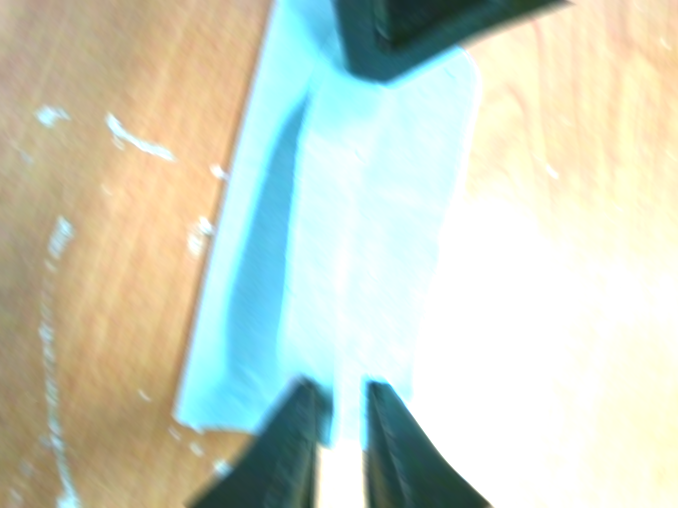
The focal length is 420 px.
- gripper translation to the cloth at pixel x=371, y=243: Right 1cm / up 2cm / forward 5cm
